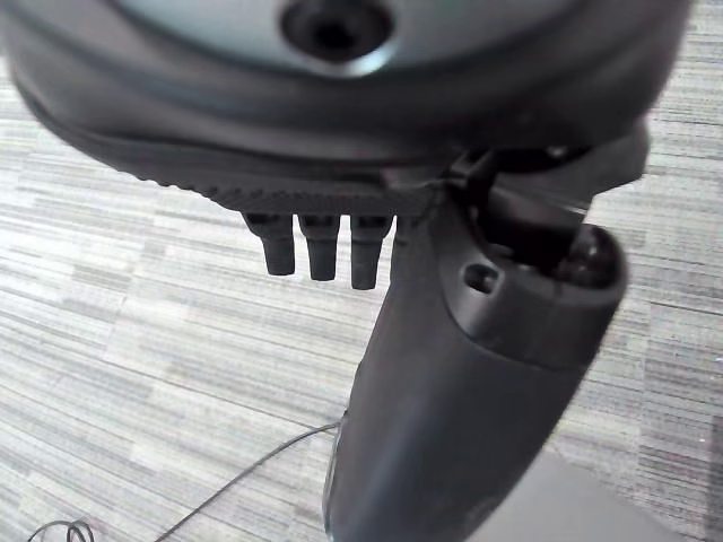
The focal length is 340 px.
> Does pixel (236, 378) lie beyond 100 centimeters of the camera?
no
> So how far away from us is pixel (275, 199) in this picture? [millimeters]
77 millimeters
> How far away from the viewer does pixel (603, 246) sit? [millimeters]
61 millimeters
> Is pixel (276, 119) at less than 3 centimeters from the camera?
no
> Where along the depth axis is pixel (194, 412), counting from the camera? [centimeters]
63 centimeters
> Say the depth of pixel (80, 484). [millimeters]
642 millimeters
